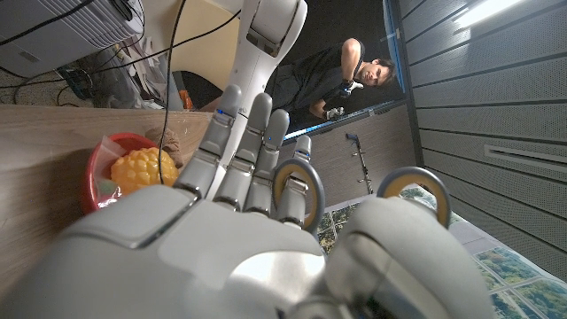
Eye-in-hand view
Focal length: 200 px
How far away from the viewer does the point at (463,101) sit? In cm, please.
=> Around 141.7 centimeters
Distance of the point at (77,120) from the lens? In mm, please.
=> Around 275 millimeters
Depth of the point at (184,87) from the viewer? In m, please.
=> Around 1.920 meters
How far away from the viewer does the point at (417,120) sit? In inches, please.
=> Around 79.1 inches
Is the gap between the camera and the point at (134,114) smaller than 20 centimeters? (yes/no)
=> No
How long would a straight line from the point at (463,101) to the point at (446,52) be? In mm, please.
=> Around 360 millimeters
